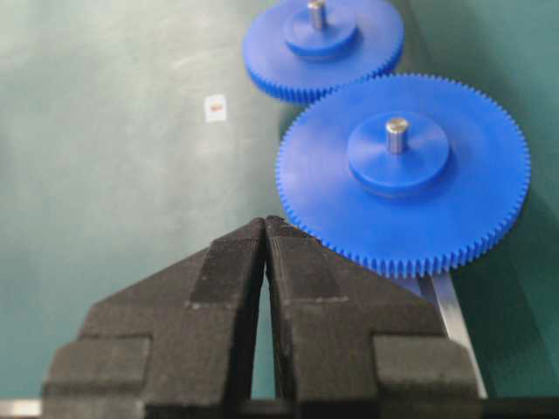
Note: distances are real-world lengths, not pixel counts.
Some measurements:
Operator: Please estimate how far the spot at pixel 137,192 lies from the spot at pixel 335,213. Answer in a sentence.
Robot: The spot at pixel 137,192 and the spot at pixel 335,213 are 17.4cm apart.
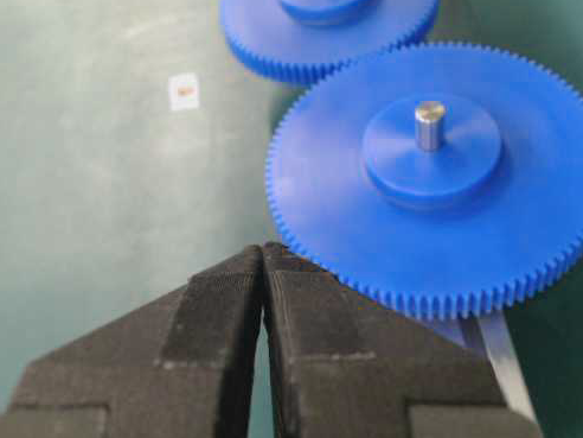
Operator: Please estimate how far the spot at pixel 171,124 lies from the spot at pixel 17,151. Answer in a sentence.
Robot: The spot at pixel 171,124 and the spot at pixel 17,151 are 9.5cm apart.
